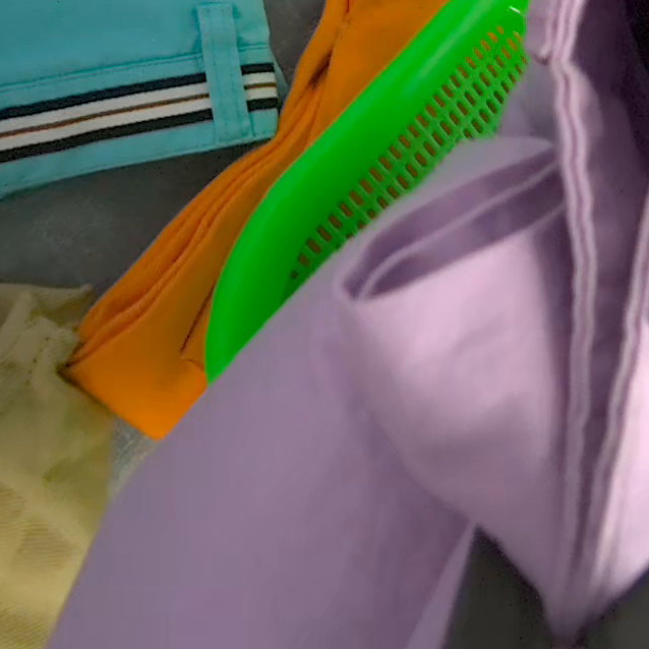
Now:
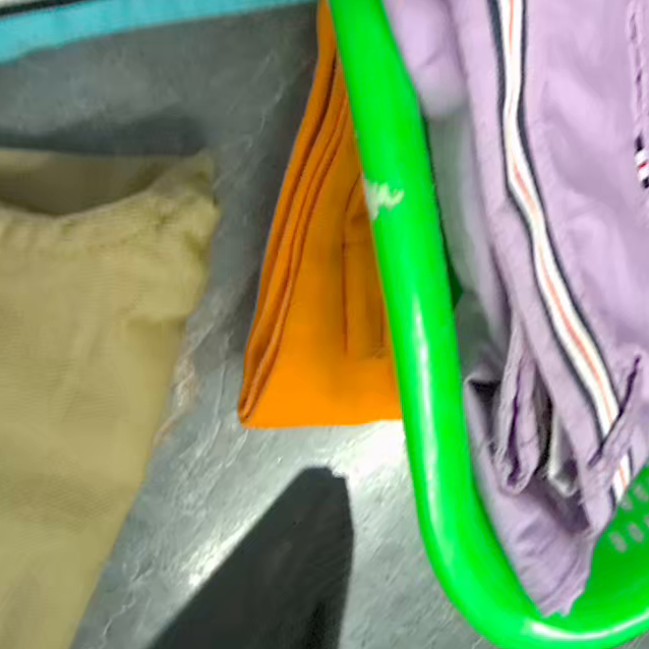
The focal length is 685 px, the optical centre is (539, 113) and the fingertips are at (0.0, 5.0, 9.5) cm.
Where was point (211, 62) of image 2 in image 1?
[170, 197]
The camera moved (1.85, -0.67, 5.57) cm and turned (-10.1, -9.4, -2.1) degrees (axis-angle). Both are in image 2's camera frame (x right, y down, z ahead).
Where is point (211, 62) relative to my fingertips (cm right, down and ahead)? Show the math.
Match in image 1: (170, 197)
Lens distortion: small
Corrected for the turn = (170, 197) rotated by (10.1, 9.4, 2.1) degrees = (305, 63)
Disparity in x = 305 - 211 = 94 px
Pixels from centre = 305 - 539 = -234 px
Depth = (focal length * move right - pixels from centre * move ahead) / disparity = (685 * 1.85 - (-234) * 5.57) / 94 = (1267.25 - (-1303.38)) / 94 = 2570.63 / 94 = 27.3 cm
Right of the camera = (x - centre x) * depth / focal length = (211 - 539) * 27.3 / 685 = -13.1 cm
Down from the camera = (y - centre y) * depth / focal length = (62 - 113) * 27.3 / 685 = -2.0 cm
From the fingertips = (right, down, depth) - fingertips = (-13.1, -2.0, 27.3) - (0.0, 5.0, 9.5) = (-13.1, -7.0, 17.8) cm
Would closing now pinch that exact spot? no
